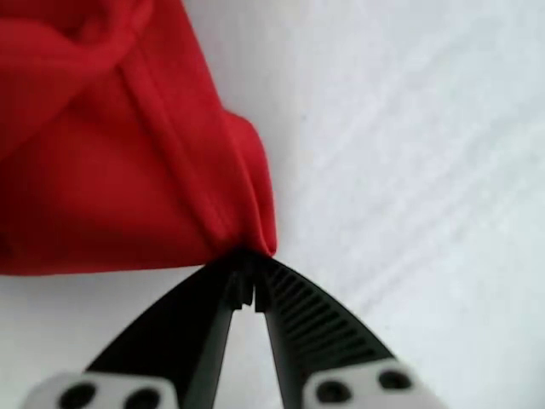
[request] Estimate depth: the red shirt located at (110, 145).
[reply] Approx. 12 cm.
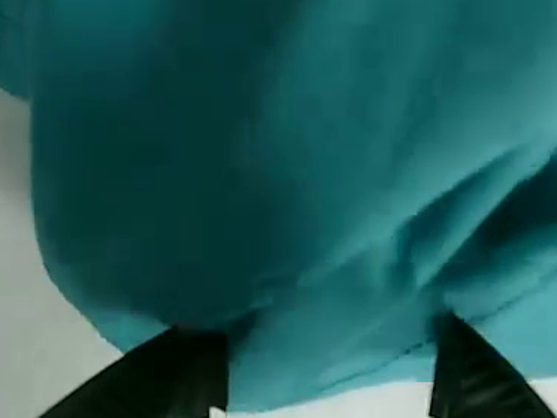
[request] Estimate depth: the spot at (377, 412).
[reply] Approx. 17 cm.
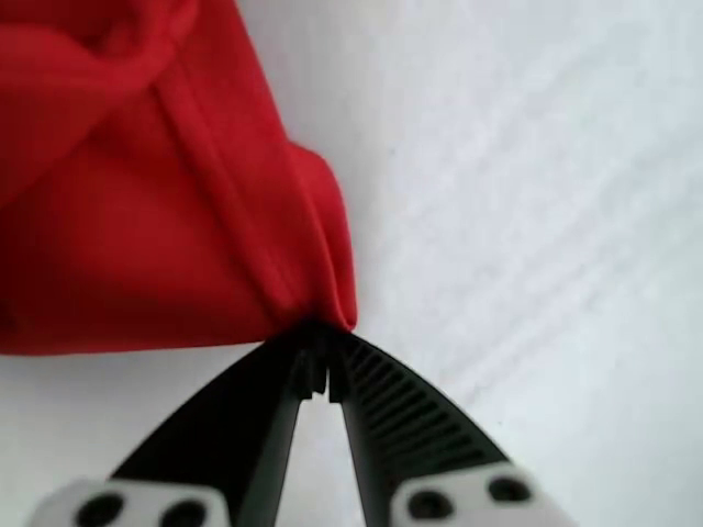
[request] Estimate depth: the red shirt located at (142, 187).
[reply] Approx. 12 cm.
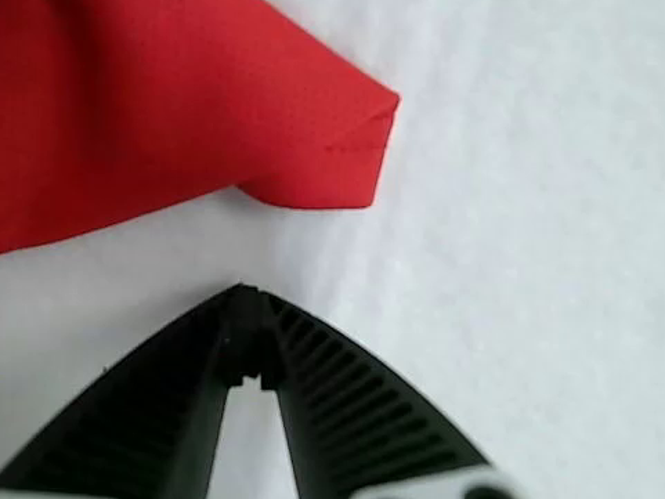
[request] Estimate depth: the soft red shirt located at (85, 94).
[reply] Approx. 11 cm.
